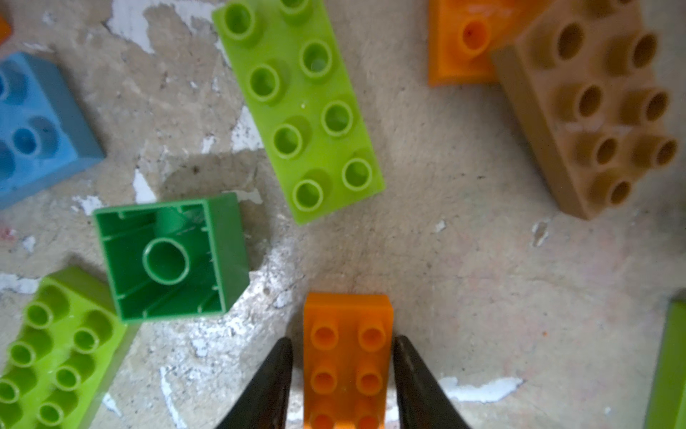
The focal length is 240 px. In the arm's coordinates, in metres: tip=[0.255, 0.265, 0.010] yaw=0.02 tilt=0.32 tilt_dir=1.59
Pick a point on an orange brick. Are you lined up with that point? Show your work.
Orange brick: at (346, 360)
Spot straight below the gripper: (342, 351)
Offset right in the picture ≈ 0.001 m
Offset up in the picture ≈ 0.003 m
Picture right, in the arm's axes = (cos(yaw), sin(yaw)) = (cos(0.02), sin(0.02)) = (1.000, 0.020)
Picture up, in the arm's axes = (-sin(yaw), cos(yaw)) = (-0.020, 1.000)
Move = offset right × picture right + offset up × picture up = 0.001 × (1.000, 0.020) + 0.003 × (-0.020, 1.000) = (0.001, 0.003) m
New position = tip + move = (0.255, 0.265) + (0.001, 0.003) = (0.256, 0.268) m
Length of the move = √(0.001² + 0.003²) = 0.003 m
Lined up (within 0.02 m)? 0.003 < 0.02, so yes
